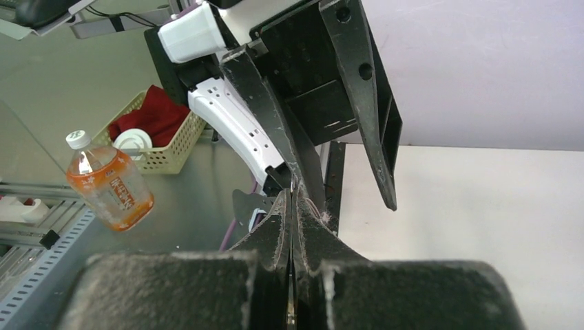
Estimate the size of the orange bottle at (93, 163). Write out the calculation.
Actual size: about 19.5 cm
Edges: (68, 134), (141, 219)
Size in pixels = sqrt((141 - 68)^2 + (219 - 134)^2) = 112 px
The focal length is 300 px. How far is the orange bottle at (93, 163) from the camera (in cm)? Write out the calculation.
Distance from the camera = focal length * actual size / size in pixels = 300 * 19.5 / 112 = 52.2 cm
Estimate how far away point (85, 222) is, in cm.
60.3
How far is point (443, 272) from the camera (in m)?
0.03
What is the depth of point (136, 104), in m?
0.82
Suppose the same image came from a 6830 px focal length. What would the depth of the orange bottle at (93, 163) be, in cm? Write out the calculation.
Distance from the camera = focal length * actual size / size in pixels = 6830 * 19.5 / 112 = 1189.2 cm
